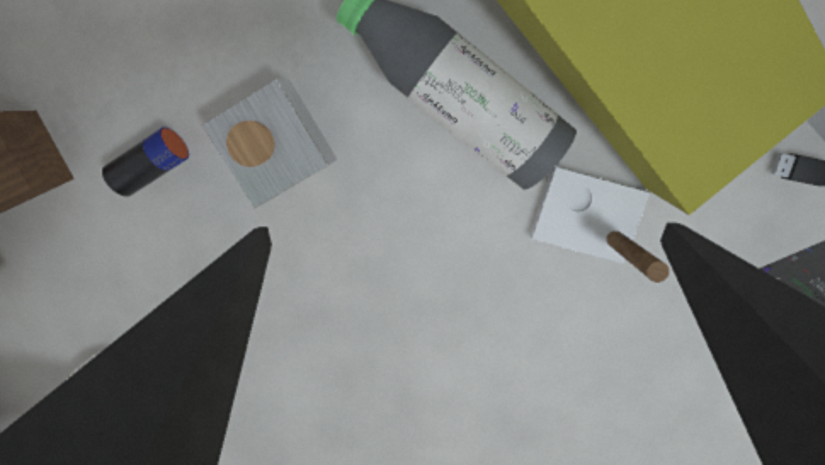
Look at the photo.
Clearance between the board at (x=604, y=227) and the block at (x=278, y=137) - 142mm
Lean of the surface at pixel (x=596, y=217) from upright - 89 degrees
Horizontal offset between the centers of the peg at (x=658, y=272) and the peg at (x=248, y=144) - 246mm
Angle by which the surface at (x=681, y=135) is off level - 14 degrees
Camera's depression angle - 74 degrees
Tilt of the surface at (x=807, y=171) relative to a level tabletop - 0 degrees
